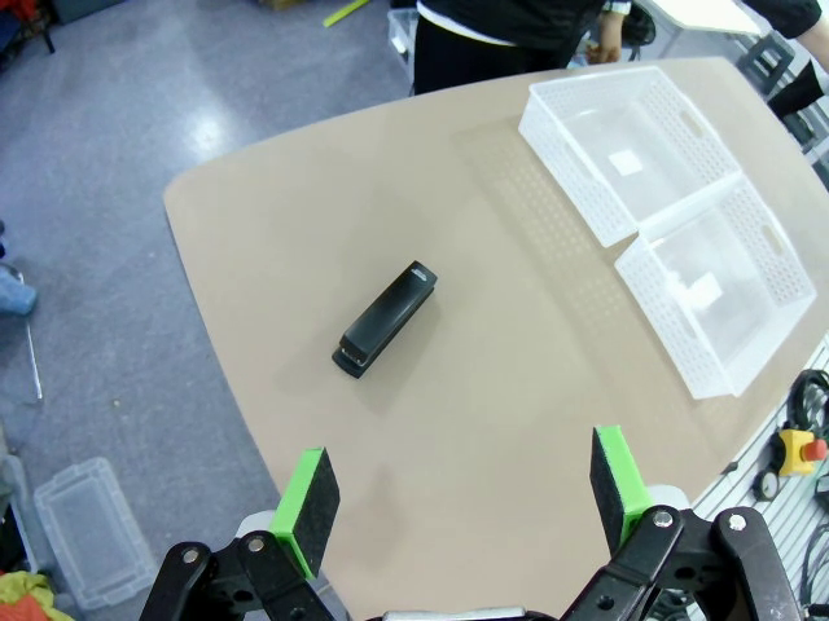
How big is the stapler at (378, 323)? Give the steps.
Actual size ≈ 12.0 cm
Edges: (340, 368), (426, 268)
Size in the image = √((426 - 340)² + (368 - 268)²) = 132 px
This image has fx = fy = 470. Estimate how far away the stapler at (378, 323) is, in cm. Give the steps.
Depth = focal length · actual size / size in the image = 470 · 12.0 / 132 = 42.7 cm
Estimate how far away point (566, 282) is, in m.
0.506
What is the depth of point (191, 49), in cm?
171.9
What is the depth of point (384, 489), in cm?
39.7
